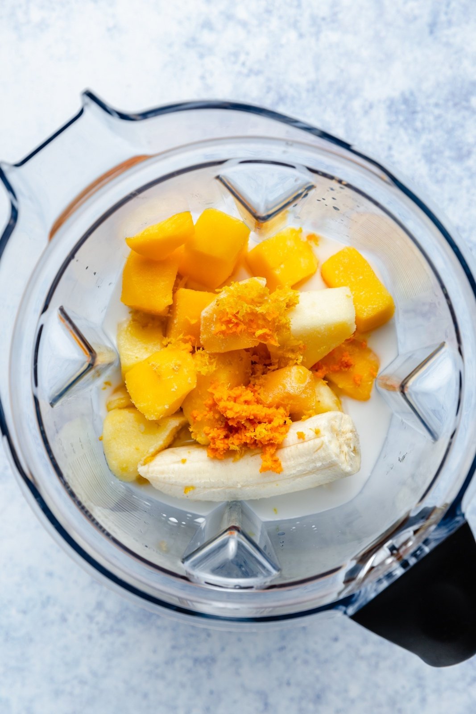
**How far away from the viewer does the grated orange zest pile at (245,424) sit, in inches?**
Looks like 15.0 in.

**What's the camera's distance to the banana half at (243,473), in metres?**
Close to 0.391 m.

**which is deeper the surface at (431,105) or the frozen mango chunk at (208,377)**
The surface at (431,105) lies farther out.

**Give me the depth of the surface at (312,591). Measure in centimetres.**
Looks like 38.2 cm.

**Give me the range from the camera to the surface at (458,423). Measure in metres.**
Approximately 0.381 m.

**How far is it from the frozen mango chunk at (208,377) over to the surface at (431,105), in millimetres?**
Around 179 mm, point to point.

